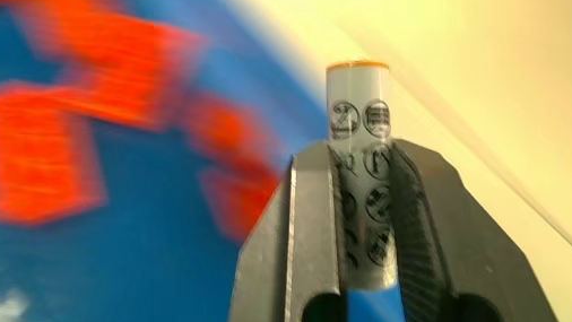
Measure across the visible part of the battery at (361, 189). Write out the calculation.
Physical size ≈ 4.7 cm
Endpoints: (357, 59), (365, 288)
Size in the image = √((365 − 357)² + (288 − 59)²) = 229 px
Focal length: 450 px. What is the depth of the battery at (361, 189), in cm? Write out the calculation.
Depth = focal length × physical size ÷ size in the image = 450 × 4.7 ÷ 229 = 9.2 cm
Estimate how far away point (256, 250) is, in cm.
6.5
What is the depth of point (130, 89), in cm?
20.8
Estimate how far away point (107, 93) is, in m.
0.206
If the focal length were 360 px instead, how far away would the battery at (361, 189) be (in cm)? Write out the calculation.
Depth = focal length × physical size ÷ size in the image = 360 × 4.7 ÷ 229 = 7.4 cm
